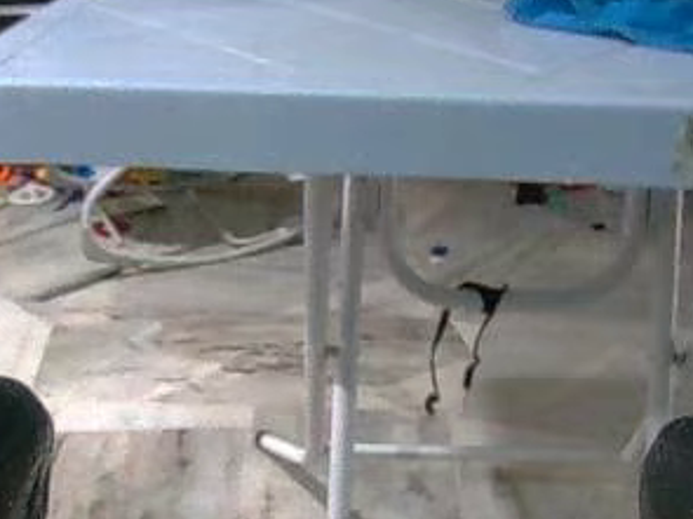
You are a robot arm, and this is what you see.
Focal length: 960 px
Input: What's the distance from my viewpoint to the spot at 165,508? Give it in m. Format: JSON
Output: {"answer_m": 1.20}
Input: what depth is the spot at 200,477 at
Give it in m. Format: JSON
Output: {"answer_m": 1.26}
Input: Is the spot at 257,127 or the spot at 438,503 the nearer one? Format: JSON
Output: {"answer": "spot at 257,127"}
Input: Identify whichever of the spot at 254,15 and the spot at 313,499 lies farther from the camera. Format: JSON
Output: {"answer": "spot at 313,499"}
Input: Give an estimate of the distance between the spot at 165,508 and the spot at 257,127. Give it in m. Format: JSON
Output: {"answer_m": 0.83}
Input: Measure the straight-line distance from the spot at 212,414 to the spot at 313,499. Give it in m. Format: JSON
Output: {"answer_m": 0.23}
Input: What distance separates the spot at 254,15 from the spot at 200,477? Give it in m. Format: JSON
Output: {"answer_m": 0.78}
Input: Report the depth value at the spot at 212,414. Give it in m. Format: JSON
Output: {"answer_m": 1.39}
